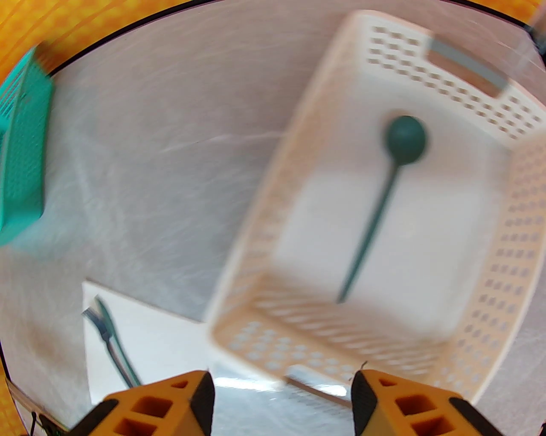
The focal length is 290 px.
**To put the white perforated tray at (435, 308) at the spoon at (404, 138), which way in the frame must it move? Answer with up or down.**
up

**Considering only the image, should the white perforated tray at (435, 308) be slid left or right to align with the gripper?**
left

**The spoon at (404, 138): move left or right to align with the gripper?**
left

